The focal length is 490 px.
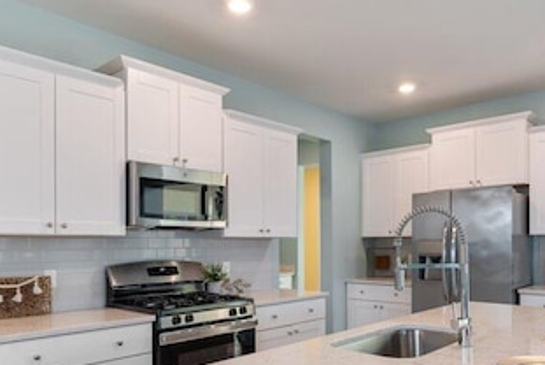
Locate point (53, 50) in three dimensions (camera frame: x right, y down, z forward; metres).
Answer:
(-1.35, -0.80, 3.30)

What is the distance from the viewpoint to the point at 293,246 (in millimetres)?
6546

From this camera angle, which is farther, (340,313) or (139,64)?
(340,313)

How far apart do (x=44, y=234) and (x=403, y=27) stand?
8.40 feet

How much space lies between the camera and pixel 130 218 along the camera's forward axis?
10.4 ft

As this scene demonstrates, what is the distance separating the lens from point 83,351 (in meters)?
2.52

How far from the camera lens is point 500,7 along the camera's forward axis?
2.99 meters

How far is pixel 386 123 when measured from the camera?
588 centimetres

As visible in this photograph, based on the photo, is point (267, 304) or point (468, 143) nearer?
point (267, 304)

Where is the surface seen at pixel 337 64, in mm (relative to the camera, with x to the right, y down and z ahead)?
(543, -934, 4028)

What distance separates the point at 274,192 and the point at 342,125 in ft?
5.45

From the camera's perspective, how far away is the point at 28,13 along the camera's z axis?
323 centimetres

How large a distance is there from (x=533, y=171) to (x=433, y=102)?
4.26 ft

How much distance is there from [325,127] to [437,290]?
2095mm

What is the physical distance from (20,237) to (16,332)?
806 mm

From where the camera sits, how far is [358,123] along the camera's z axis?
5.75 m

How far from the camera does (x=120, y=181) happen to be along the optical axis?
3.16 m

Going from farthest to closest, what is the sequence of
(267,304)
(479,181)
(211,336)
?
(479,181), (267,304), (211,336)

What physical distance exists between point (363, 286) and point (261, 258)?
1.27 meters

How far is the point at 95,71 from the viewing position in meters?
3.44

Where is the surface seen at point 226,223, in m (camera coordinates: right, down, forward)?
(-0.33, 0.33, 3.75)

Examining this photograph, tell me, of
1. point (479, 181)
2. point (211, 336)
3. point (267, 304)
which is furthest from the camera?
point (479, 181)

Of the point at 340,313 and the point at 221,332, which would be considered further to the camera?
the point at 340,313
